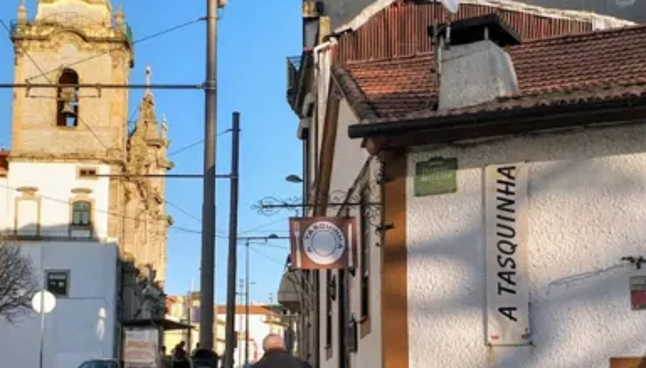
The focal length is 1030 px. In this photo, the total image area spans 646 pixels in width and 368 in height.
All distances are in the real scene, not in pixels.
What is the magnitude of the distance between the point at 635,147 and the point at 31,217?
54.8m

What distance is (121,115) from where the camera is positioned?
64.5 m

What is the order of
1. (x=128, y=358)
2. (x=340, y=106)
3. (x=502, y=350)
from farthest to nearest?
(x=128, y=358), (x=340, y=106), (x=502, y=350)

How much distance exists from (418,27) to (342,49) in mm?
2103

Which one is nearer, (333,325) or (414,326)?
(414,326)

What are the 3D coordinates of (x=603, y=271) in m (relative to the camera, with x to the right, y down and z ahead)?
(2.97, 0.94, 11.25)

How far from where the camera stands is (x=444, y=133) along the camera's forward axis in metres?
11.9

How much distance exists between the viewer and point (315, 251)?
13.7 meters

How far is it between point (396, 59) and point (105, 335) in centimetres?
4862

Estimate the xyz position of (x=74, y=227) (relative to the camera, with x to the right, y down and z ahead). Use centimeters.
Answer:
(-1522, 267, 6204)

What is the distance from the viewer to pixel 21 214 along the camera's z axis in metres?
62.0

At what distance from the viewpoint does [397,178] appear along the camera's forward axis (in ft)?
40.0

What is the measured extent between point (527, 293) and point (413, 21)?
38.7 feet

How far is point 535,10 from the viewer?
2168cm

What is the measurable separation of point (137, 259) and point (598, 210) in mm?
66686

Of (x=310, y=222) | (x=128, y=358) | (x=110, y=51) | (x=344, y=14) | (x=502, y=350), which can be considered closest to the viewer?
(x=502, y=350)

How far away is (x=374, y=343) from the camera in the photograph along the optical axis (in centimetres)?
1291

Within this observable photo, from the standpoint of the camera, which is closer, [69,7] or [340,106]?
[340,106]

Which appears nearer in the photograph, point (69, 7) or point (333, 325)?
point (333, 325)

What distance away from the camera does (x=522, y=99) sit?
11621mm

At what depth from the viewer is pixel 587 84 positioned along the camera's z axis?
12243mm

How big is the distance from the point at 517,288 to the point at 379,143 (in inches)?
90.3

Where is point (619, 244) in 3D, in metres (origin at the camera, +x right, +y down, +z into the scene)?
(3.14, 0.65, 11.24)
